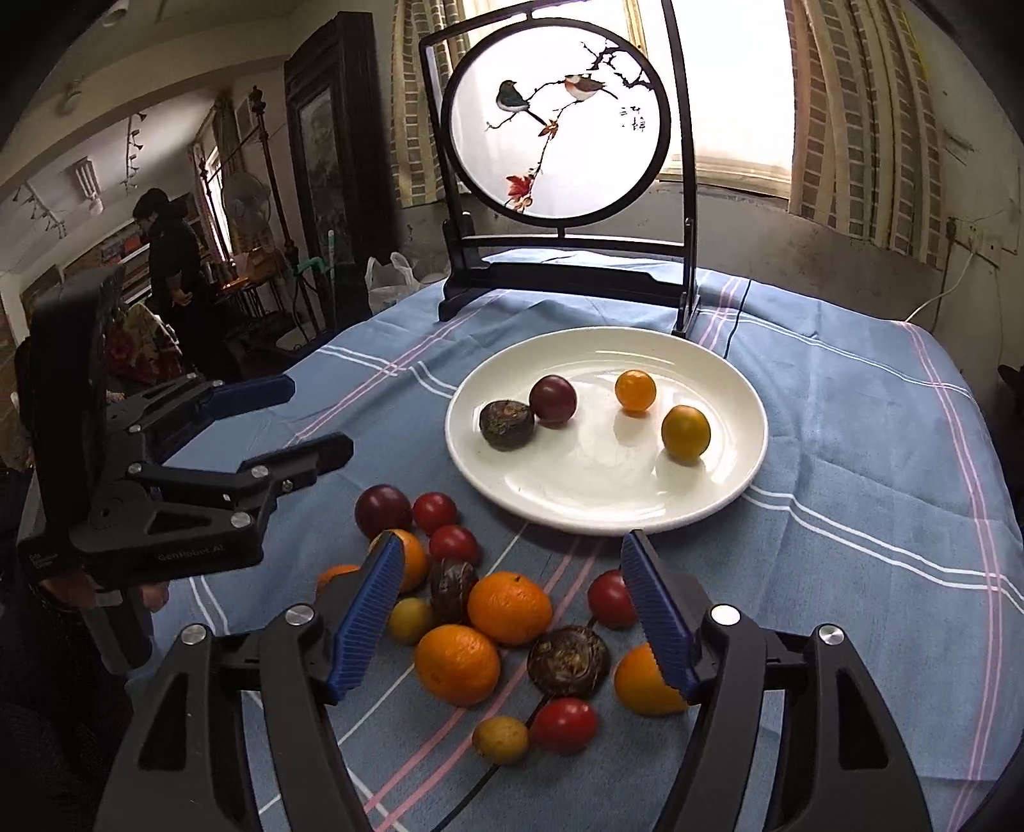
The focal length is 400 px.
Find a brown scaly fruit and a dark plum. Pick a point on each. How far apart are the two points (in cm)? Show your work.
Brown scaly fruit: at (507, 424), depth ~ 30.1 cm
Dark plum: at (552, 399), depth ~ 31.0 cm
Difference in the image plane ~ 4.1 cm
Depth difference = 31.0 - 30.1 = 0.9 cm
Total distance = sqrt(difference in the image plane**2 + depth difference**2) = sqrt(4.1**2 + 0.9**2) = 4.2 cm
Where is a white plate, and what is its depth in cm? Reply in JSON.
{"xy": [736, 461], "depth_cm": 25.0}
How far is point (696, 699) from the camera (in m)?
0.060
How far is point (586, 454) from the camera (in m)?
0.298
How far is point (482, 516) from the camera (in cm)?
27.4
